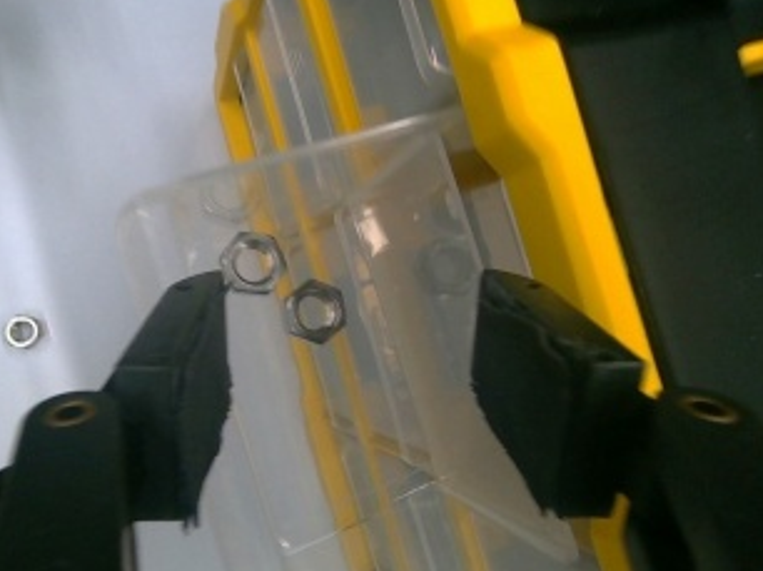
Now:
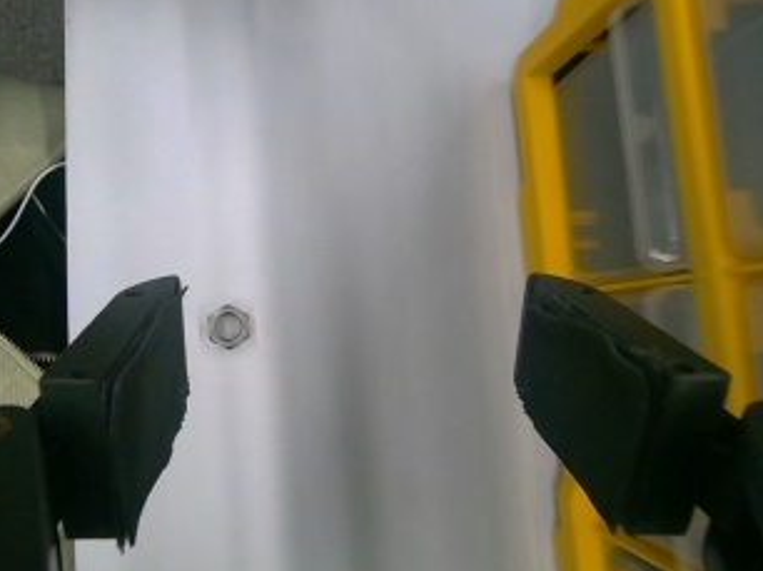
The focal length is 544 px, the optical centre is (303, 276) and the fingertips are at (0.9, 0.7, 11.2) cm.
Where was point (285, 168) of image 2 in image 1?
[49, 201]
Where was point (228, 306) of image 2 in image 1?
[19, 316]
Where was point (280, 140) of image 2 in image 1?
[41, 180]
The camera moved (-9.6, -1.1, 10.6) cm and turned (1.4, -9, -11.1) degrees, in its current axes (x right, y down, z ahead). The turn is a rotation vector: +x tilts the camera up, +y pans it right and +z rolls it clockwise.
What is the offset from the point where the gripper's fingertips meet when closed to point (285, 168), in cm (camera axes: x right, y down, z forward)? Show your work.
In image 1: (49, 201)
Lens distortion: small
Corrected for the turn = (49, 201) rotated by (-1.4, 9, 11.1) degrees = (163, 181)
Shift in x = 163 - 285 = -122 px
Pixels from centre = 163 - 303 = -140 px
Depth = (focal length × move right - pixels from centre × move ahead) / shift = (544 × (-9.6) - (-140) × 10.6) / (-122) = (-5222.4 - (-1484)) / (-122) = -3738.4 / (-122) = 30.6 cm
Right of the camera = (x - centre x) × depth / focal length = (285 - 303) × 30.6 / 544 = -1.0 cm
Down from the camera = (y - centre y) × depth / focal length = (168 - 276) × 30.6 / 544 = -6.1 cm
From the fingertips = (right, down, depth) - fingertips = (-1.0, -6.1, 30.6) - (0.9, 0.7, 11.2) = (-1.9, -6.8, 19.4) cm
If I closed now, would that point be between the fingertips? no
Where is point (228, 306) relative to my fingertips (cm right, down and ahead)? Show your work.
In image 1: (19, 316)
Lens distortion: small
Corrected for the turn = (19, 316) rotated by (-1.4, 9, 11.1) degrees = (116, 282)
Shift in x = 116 - 228 = -112 px
Pixels from centre = 116 - 303 = -187 px
Depth = (focal length × move right - pixels from centre × move ahead) / shift = (544 × (-9.6) - (-187) × 10.6) / (-112) = (-5222.4 - (-1982.2)) / (-112) = -3240.2 / (-112) = 28.9 cm
Right of the camera = (x - centre x) × depth / focal length = (228 - 303) × 28.9 / 544 = -4.0 cm
Down from the camera = (y - centre y) × depth / focal length = (306 - 276) × 28.9 / 544 = 1.6 cm
From the fingertips = (right, down, depth) - fingertips = (-4.0, 1.6, 28.9) - (0.9, 0.7, 11.2) = (-4.9, 0.9, 17.7) cm
If I closed now, would that point be between the fingertips? no
